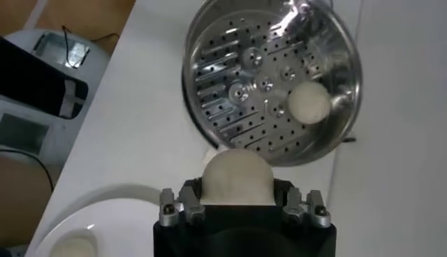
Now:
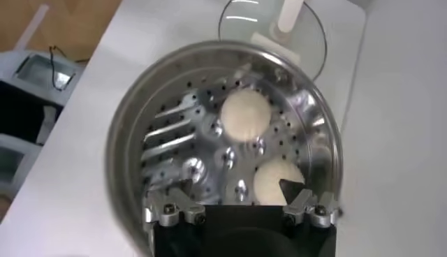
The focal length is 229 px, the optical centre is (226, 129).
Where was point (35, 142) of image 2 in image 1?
[58, 115]
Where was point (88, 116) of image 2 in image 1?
[132, 66]
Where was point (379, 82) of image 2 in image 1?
[379, 35]
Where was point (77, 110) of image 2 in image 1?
[122, 61]
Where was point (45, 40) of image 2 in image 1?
[52, 22]
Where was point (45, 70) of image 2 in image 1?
[57, 50]
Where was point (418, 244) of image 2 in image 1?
[415, 169]
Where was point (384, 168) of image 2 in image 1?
[386, 108]
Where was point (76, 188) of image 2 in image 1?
[128, 128]
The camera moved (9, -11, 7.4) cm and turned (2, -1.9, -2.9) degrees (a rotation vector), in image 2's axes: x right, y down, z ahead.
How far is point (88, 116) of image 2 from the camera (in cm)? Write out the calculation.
Same point in image 1: (132, 66)
Lens distortion: small
Without the rotation = (132, 66) rotated by (-2, 1.9, 2.9) degrees = (145, 71)
Disparity in x = 145 - 88 = 57 px
Pixels from centre = 145 - 226 = -81 px
Depth = (focal length · move right - pixels from centre · move ahead) / disparity = (229 · 9 - (-81) · 7.4) / 57 = (2061 - (-599.4)) / 57 = 2660.4 / 57 = 46.7 cm
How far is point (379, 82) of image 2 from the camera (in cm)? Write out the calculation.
Same point in image 1: (379, 35)
Lens distortion: small
Without the rotation = (379, 35) rotated by (-2, 1.9, 2.9) degrees = (393, 50)
Disparity in y = 50 - 82 = -32 px
Pixels from centre = 50 - 129 = -79 px
Depth = (focal length · move down - pixels from centre · move ahead) / disparity = (229 · (-11) - (-79) · 7.4) / (-32) = (-2519 - (-584.6)) / (-32) = -1934.4 / (-32) = 60.5 cm
